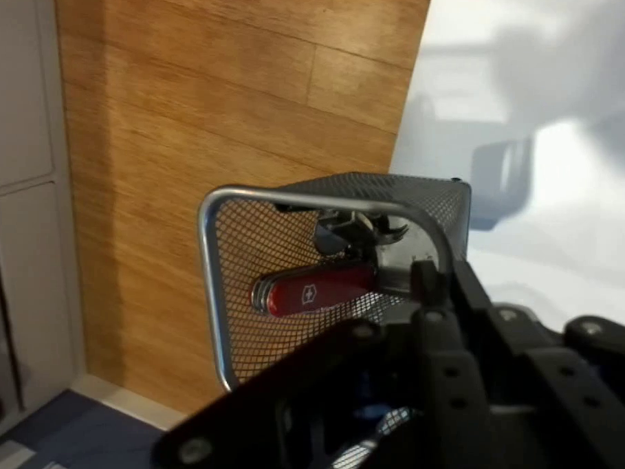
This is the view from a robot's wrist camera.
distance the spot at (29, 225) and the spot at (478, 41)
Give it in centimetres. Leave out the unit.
172.5
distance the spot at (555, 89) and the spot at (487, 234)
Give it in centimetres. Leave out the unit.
9.9
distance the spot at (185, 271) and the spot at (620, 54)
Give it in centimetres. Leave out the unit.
152.3
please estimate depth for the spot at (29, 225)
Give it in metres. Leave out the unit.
1.696
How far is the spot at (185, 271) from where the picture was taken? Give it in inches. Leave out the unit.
65.3
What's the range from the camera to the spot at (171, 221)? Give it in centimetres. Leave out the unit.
160.0
